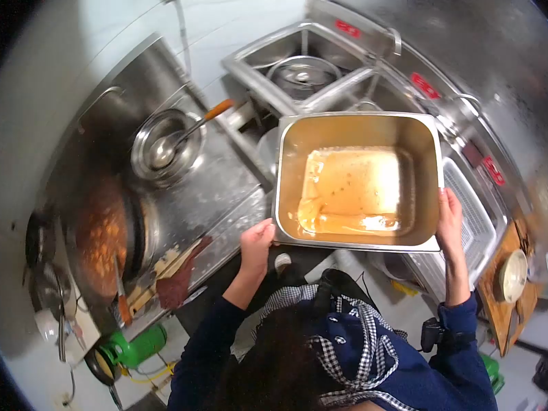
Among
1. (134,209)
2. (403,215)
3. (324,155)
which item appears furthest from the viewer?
(134,209)

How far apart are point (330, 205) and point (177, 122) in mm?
663

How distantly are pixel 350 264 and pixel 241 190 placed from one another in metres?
0.94

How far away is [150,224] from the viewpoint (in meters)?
0.73

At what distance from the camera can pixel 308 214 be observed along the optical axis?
1.598 ft

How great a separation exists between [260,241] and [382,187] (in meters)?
0.32

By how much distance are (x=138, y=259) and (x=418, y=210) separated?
3.181 feet

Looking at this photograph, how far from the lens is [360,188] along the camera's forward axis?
0.48 m

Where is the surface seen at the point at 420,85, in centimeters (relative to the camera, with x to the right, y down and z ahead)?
(60.2, -51.5, 61.3)

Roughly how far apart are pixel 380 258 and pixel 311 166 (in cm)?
77.2

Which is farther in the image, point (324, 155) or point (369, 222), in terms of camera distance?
point (324, 155)

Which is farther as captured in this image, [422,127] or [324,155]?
[324,155]

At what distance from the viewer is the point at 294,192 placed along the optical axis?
51.6 cm

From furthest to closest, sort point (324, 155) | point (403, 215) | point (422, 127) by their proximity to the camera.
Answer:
point (324, 155) → point (403, 215) → point (422, 127)

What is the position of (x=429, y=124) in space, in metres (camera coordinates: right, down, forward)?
(0.288, -0.156, 0.294)

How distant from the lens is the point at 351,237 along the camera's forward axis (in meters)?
0.46

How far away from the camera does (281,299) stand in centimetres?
46.0

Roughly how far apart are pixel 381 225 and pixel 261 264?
291 millimetres

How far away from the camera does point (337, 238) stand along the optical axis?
467 millimetres

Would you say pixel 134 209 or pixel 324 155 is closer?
pixel 324 155

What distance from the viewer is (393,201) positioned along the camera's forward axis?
0.44 metres

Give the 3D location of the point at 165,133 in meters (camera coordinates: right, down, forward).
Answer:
(-0.453, -0.301, 0.755)

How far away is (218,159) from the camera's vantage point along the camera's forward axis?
751 millimetres
